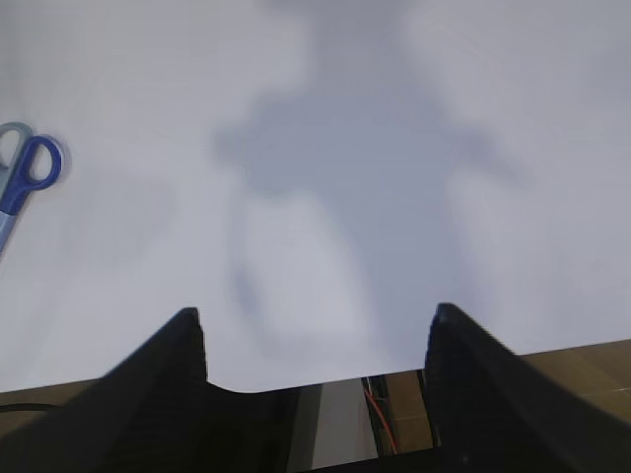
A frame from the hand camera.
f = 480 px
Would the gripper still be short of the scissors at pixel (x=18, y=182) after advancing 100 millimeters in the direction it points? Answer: yes
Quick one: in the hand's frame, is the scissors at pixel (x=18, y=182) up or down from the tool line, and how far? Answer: down by 35 millimeters
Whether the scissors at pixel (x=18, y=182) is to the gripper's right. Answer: no
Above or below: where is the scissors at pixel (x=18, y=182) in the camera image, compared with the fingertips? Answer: above
